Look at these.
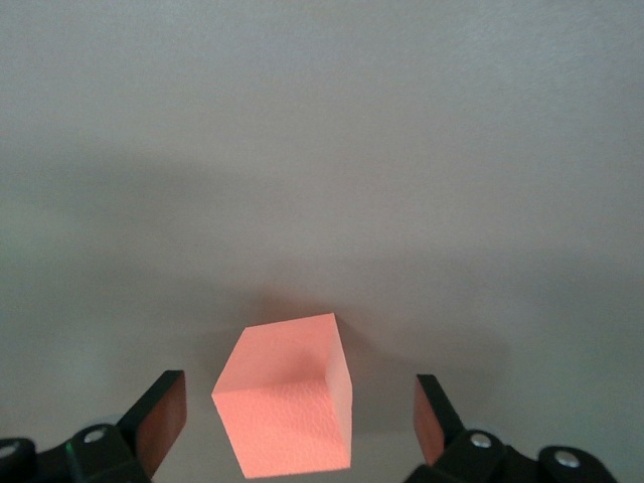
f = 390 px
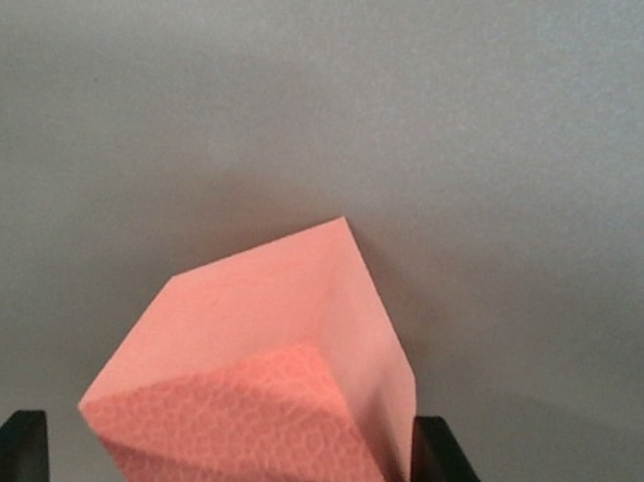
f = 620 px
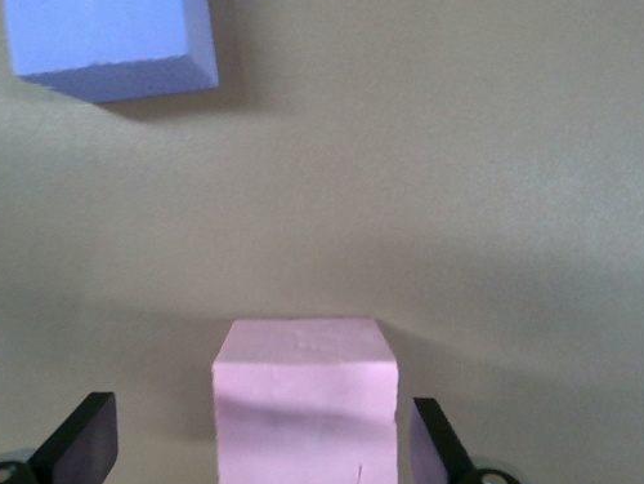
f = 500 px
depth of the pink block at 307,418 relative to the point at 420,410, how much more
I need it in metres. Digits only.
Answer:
0.025
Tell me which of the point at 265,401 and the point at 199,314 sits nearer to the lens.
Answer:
point at 265,401
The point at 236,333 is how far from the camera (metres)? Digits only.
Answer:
0.202
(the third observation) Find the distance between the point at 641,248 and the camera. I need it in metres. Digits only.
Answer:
0.228
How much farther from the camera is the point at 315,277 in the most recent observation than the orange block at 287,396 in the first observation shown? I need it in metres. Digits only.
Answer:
0.053
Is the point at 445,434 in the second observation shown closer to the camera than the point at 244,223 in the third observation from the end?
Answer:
yes
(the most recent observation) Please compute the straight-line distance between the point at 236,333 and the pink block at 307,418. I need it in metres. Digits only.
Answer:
0.051
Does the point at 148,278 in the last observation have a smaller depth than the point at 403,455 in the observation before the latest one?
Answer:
no
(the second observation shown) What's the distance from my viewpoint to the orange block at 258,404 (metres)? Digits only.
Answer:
0.127
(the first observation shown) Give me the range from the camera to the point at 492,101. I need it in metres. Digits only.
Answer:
0.200
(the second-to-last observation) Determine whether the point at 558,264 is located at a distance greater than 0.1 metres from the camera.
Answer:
yes
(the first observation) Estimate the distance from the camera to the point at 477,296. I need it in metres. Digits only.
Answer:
0.235
